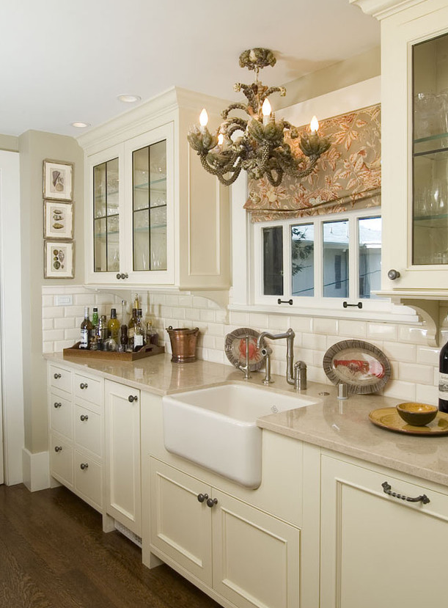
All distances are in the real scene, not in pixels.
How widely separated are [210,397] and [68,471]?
1.36 m

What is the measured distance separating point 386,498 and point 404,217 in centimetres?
90

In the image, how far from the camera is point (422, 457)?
1499mm

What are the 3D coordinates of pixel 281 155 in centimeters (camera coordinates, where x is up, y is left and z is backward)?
(67, -26, -231)

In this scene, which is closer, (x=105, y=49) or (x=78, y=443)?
(x=105, y=49)

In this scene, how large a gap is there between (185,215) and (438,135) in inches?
57.3

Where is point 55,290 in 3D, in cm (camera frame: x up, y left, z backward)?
(10, 118, -363)

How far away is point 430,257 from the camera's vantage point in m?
1.72

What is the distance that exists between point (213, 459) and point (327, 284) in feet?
3.29

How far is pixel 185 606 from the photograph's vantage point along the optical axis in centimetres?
228

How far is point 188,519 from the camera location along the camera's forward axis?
2289mm

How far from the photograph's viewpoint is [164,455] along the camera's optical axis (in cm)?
242

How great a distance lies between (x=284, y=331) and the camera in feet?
8.92

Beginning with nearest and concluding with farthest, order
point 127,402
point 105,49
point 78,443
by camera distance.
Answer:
point 105,49 → point 127,402 → point 78,443

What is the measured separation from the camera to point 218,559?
2.13 m

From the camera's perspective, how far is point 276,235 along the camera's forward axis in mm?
2792

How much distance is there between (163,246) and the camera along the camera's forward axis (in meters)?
2.95

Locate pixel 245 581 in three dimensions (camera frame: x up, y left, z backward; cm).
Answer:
(-107, -8, -202)

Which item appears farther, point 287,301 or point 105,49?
point 287,301

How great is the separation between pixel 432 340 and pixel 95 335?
2296 millimetres

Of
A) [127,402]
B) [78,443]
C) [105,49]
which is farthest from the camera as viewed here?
[78,443]

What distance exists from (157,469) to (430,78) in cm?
198
